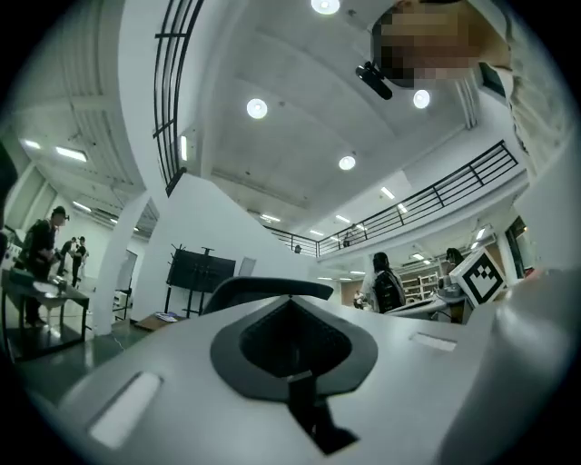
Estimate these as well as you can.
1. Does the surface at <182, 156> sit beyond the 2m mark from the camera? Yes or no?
Yes.
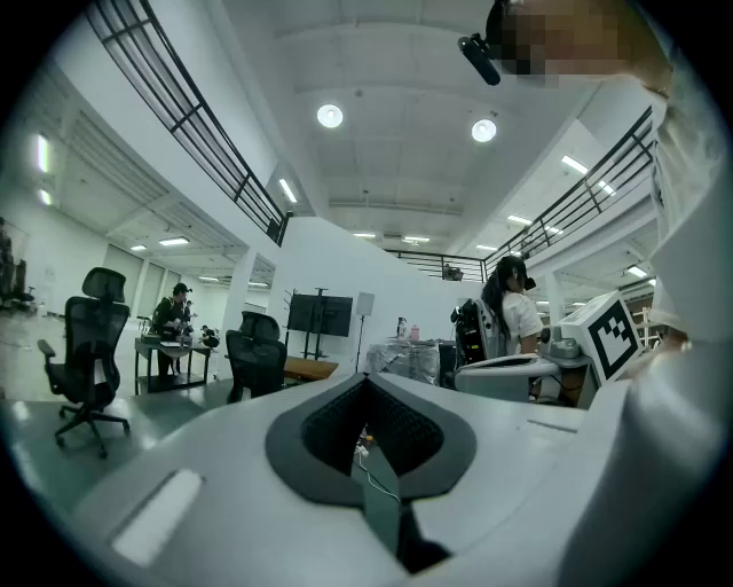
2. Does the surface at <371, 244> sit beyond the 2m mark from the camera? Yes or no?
Yes.
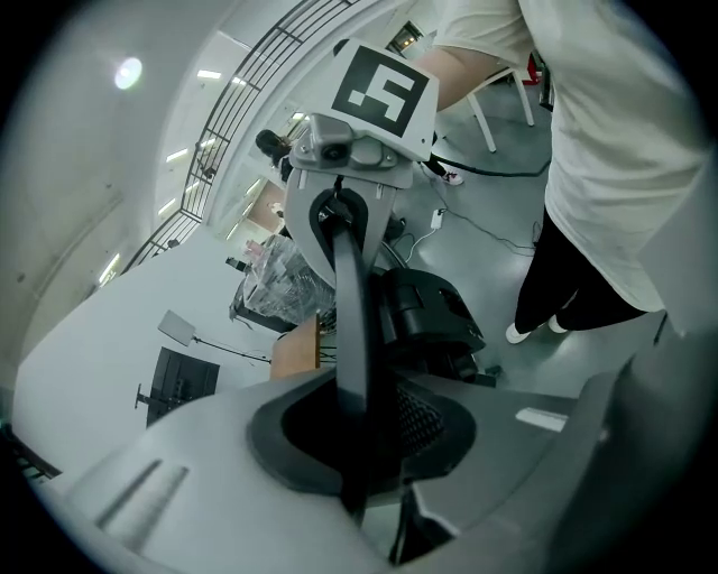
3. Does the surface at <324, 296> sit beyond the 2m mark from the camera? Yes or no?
No.
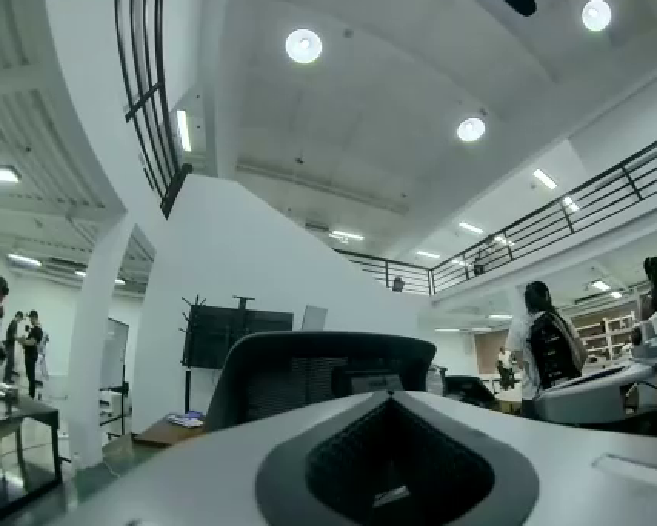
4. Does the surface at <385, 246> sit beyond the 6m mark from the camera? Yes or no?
Yes.
